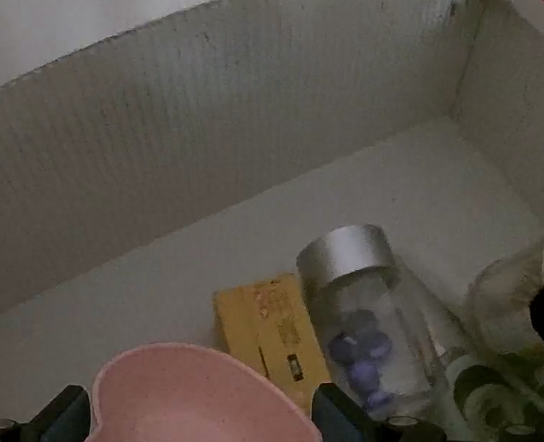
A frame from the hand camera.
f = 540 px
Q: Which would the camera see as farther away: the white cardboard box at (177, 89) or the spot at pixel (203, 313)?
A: the spot at pixel (203, 313)
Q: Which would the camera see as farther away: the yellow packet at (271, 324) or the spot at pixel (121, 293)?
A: the spot at pixel (121, 293)
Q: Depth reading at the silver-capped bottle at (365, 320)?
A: 19.8 centimeters
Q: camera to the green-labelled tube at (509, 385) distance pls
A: 19.5 centimeters
